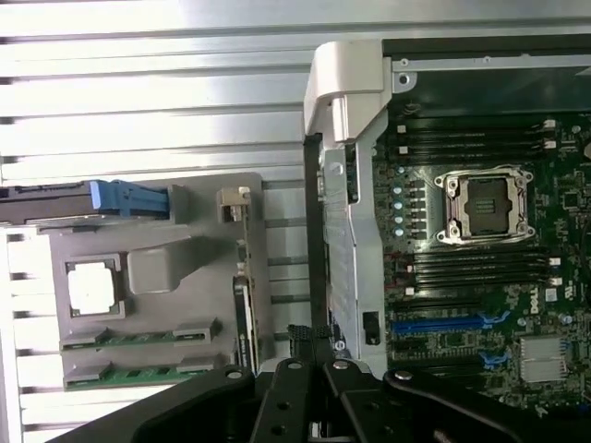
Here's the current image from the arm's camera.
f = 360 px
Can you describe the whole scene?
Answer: A gripper seen at the bottom of the view is above a ridged metallic surface. On the right is an open computer chassis with a green circuit board, and on the left is a gray fixture holding several computer parts. A light gray metal and plastic structure runs along the near side of the chassis.
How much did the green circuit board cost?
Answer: The photo can't tell us that.
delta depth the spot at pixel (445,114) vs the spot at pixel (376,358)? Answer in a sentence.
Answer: The depth offset of the spot at pixel (445,114) relative to the spot at pixel (376,358) is 0.142m.
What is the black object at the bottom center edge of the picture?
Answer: The robot's or hand-held gripper
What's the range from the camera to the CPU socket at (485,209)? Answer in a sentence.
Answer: The camera is separated from the CPU socket at (485,209) by 0.365m.
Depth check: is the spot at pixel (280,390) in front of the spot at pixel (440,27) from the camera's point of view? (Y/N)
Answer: Y.
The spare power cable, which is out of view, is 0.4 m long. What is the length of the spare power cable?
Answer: 0.4 m
